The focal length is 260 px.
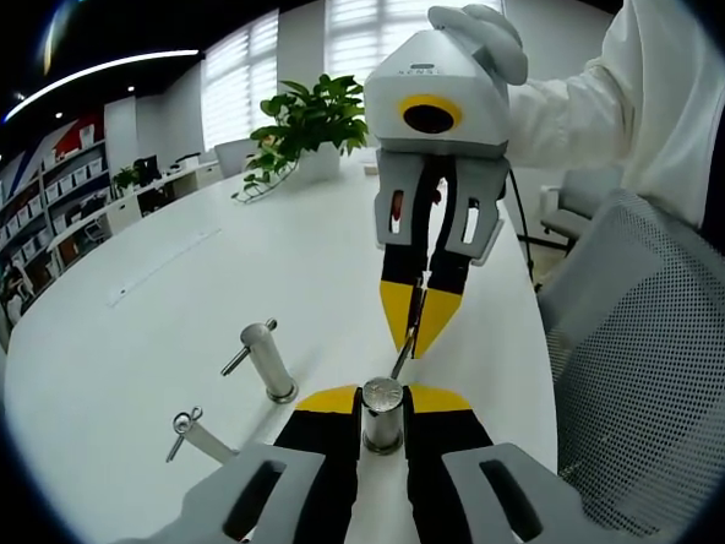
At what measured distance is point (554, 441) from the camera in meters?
0.12

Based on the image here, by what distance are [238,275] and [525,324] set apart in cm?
35.9

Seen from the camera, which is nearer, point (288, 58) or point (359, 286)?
point (359, 286)

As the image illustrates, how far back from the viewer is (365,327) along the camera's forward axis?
0.24m

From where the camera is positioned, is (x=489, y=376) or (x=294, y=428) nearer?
(x=294, y=428)

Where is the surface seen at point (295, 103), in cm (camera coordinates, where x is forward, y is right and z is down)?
(67.4, -21.9, -53.1)

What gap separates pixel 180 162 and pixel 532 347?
3.98 meters

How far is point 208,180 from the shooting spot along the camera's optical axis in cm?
257.7

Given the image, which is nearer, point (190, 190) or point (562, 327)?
point (562, 327)

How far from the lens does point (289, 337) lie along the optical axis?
0.23m

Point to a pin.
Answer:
(382, 426)

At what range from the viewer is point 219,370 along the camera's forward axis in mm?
195

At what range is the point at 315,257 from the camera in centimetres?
36.1

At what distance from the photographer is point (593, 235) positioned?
187mm

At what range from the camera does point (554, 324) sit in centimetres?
23.5

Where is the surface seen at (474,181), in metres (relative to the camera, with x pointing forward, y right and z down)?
(0.133, 0.064, -0.052)

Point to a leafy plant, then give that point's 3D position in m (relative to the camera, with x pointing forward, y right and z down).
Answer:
[319,114], at (0.597, -0.122, -0.422)

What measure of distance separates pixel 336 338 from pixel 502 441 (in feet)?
0.54

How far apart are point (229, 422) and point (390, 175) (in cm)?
21.0

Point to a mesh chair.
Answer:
(631, 343)
